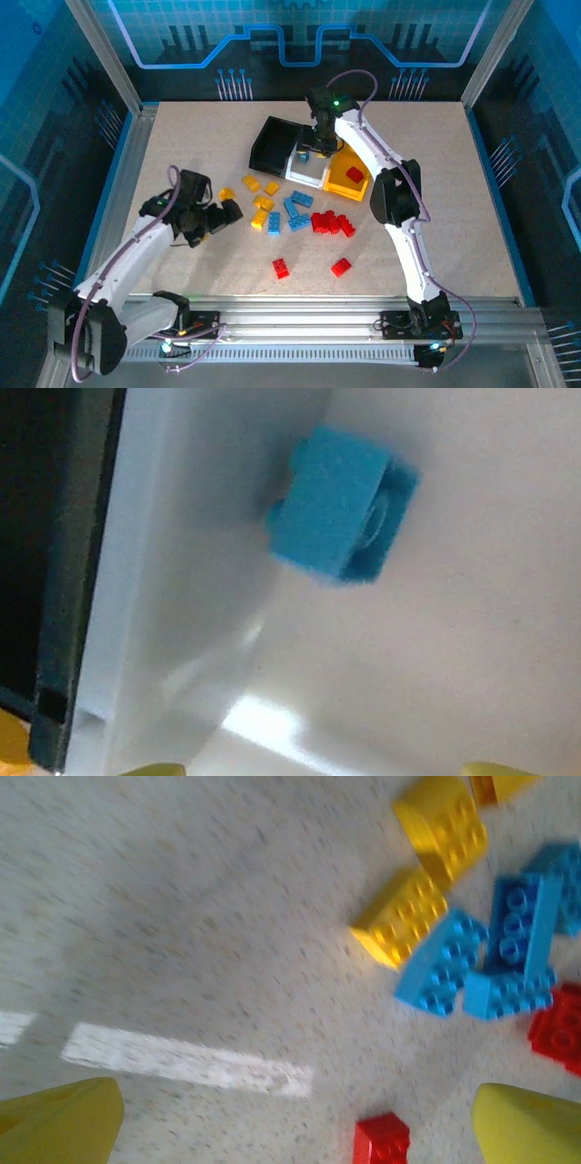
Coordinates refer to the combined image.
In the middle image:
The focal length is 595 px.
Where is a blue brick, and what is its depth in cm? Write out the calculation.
Location: (339, 502)
Endpoints: (313, 573), (367, 439)
Span in pixels = sqrt((367 - 313)^2 + (573 - 439)^2) = 144 px
True span ≈ 3.2 cm
Distance from the camera = focal length * true span / span in pixels = 595 * 3.2 / 144 = 13.2 cm
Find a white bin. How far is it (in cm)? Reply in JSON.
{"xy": [509, 550], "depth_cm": 15.5}
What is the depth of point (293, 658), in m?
0.19
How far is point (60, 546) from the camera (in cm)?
10.7
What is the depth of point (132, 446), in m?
0.10
